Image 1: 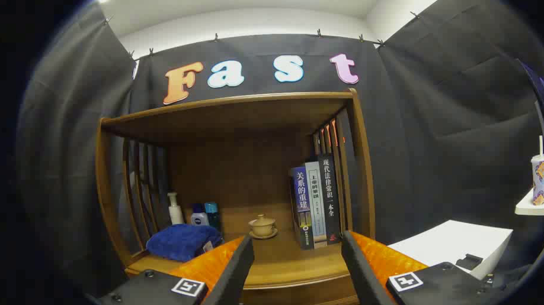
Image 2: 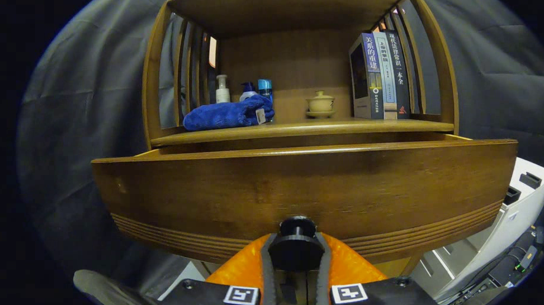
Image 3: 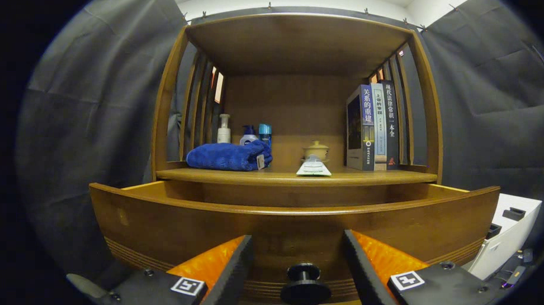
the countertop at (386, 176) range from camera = 30.9cm
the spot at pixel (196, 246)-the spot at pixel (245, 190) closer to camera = the spot at pixel (196, 246)
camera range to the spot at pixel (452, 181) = 82.2cm
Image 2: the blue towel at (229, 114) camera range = 38.5cm
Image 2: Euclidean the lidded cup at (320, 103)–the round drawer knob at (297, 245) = 48.9cm
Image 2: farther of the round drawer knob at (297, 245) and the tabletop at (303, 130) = the tabletop
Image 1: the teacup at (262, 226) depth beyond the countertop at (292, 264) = 19.0cm
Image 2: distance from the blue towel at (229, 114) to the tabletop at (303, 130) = 17.5cm
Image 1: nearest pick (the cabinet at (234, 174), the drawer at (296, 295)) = the drawer
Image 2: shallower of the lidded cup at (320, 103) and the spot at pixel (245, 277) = the spot at pixel (245, 277)
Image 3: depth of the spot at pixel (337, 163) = 66.8cm
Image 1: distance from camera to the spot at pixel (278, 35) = 151.1cm
